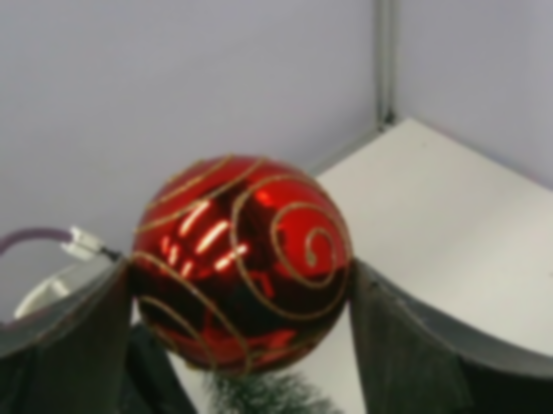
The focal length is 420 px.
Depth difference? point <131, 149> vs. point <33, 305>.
About 15.4 in.
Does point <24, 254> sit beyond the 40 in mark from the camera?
No.
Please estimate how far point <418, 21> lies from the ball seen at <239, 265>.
Approximately 28.6 in.
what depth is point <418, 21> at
It's 28.2 in away.
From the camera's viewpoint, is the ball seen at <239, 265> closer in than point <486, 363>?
No.
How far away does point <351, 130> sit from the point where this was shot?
Somewhere near 34.5 in.
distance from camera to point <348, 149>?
It's roughly 34.4 in from the lens.
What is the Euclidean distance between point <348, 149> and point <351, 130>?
That's roughly 1.6 in.
